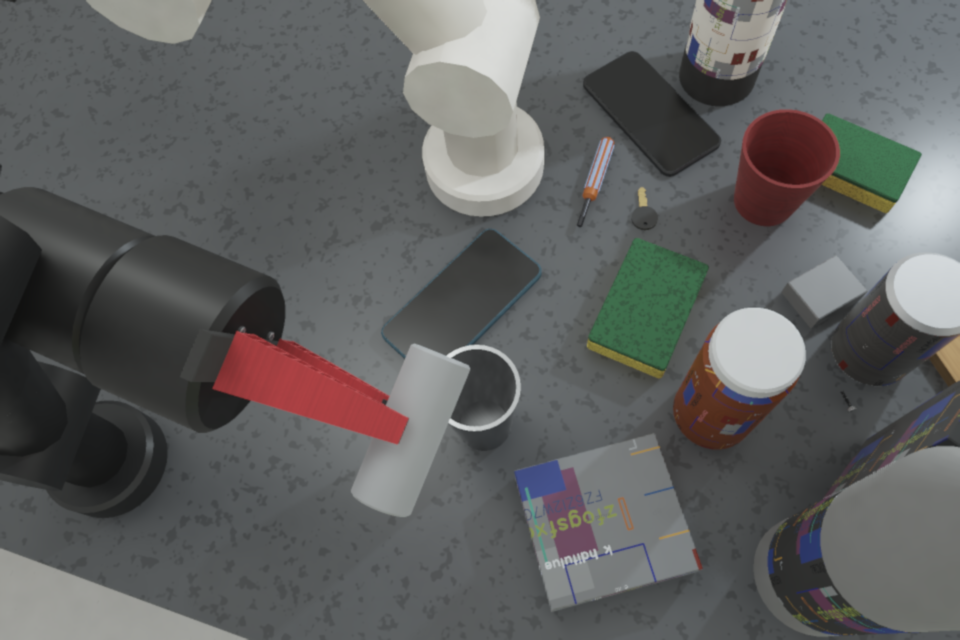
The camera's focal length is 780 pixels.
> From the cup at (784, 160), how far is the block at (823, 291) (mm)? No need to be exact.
About 131 millimeters.
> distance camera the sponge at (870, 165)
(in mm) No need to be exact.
About 707 millimeters.
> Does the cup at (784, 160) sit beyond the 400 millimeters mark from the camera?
Yes.
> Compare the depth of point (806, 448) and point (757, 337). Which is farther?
Point (806, 448).
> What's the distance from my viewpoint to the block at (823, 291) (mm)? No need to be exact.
About 666 millimeters.
